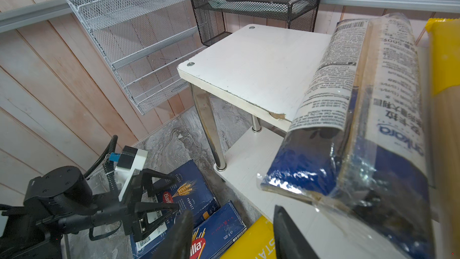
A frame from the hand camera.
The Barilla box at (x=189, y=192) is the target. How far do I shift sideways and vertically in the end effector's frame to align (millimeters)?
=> Left: 111 mm; down: 251 mm
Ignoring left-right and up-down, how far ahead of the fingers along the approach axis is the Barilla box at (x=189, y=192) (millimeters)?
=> 244 mm
